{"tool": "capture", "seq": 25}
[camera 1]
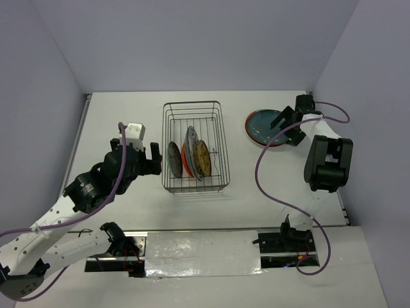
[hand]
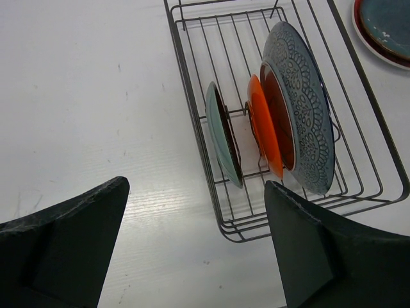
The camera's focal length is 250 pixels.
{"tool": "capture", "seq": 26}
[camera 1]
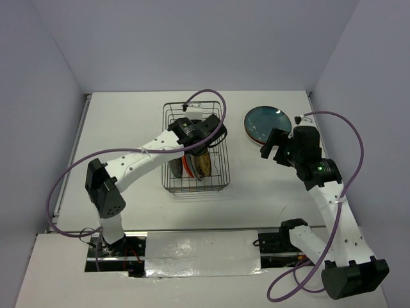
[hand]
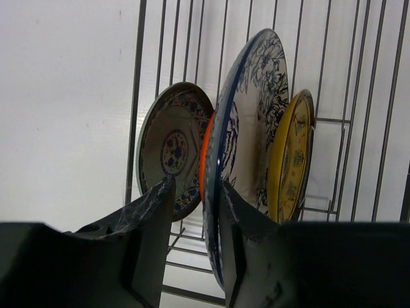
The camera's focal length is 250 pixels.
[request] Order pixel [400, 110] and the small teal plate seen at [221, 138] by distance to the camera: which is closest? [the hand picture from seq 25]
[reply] The small teal plate seen at [221, 138].
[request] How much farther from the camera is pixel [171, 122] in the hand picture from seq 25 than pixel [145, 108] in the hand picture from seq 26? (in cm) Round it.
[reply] 6 cm.
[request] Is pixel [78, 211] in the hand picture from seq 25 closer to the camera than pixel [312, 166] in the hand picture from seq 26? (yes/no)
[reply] Yes.
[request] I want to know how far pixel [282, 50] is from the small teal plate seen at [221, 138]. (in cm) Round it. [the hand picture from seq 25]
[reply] About 11 cm.
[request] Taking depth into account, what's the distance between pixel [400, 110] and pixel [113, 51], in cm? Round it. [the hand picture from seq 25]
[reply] About 54 cm.
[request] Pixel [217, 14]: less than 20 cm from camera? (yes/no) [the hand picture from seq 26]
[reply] No.
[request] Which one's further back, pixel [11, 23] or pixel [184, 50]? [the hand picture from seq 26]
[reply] Pixel [11, 23].
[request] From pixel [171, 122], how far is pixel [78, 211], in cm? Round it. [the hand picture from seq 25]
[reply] About 34 cm.
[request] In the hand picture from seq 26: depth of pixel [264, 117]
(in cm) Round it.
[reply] About 23 cm.
